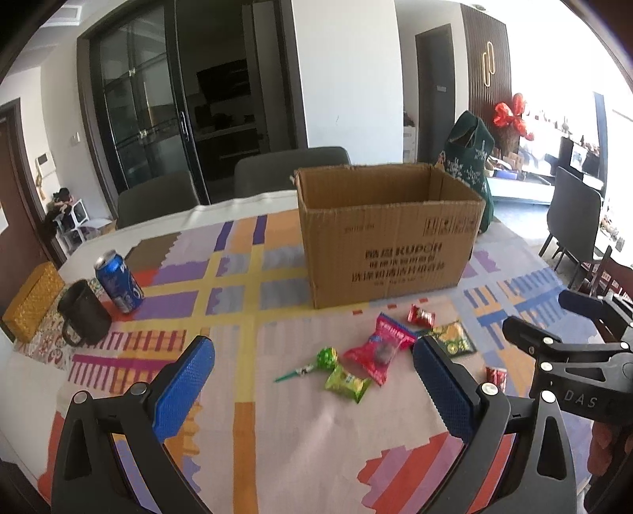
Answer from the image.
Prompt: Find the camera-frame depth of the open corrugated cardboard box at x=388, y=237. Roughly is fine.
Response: In this image, the depth of the open corrugated cardboard box at x=388, y=237 is roughly 26 centimeters.

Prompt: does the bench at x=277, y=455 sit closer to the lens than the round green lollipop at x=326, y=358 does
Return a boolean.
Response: true

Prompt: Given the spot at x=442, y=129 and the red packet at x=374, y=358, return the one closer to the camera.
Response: Of the spot at x=442, y=129 and the red packet at x=374, y=358, the one in front from the camera's view is the red packet at x=374, y=358.

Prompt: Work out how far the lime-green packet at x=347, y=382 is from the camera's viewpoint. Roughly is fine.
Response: From the lens, the lime-green packet at x=347, y=382 is about 23 centimeters away.

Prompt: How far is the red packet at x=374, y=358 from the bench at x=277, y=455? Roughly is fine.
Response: distance from the red packet at x=374, y=358 to the bench at x=277, y=455 is roughly 15 centimeters

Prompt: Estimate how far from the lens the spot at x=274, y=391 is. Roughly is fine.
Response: From the viewpoint of this photo, the spot at x=274, y=391 is 24 centimeters away.

